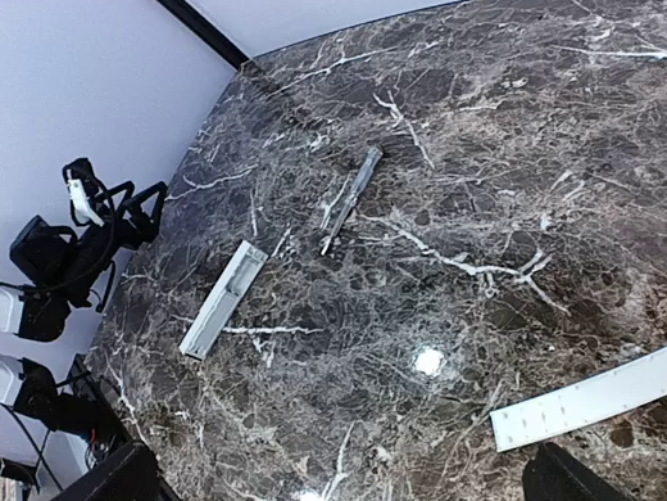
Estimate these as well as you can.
Pick the nearer of the surface at [33, 455] and the surface at [515, 9].
A: the surface at [33, 455] B: the surface at [515, 9]
=> B: the surface at [515, 9]
How far back from the lens is the surface at [426, 167]?
A: 16.5 inches B: 6.4 inches C: 10.3 inches
=> A: 16.5 inches
How much distance separates the camera from the surface at [320, 144]?
A: 40.7 inches B: 21.5 inches
=> B: 21.5 inches
Which is closest to the camera between the surface at [407, 90] and the surface at [164, 90]?
A: the surface at [164, 90] B: the surface at [407, 90]
=> B: the surface at [407, 90]
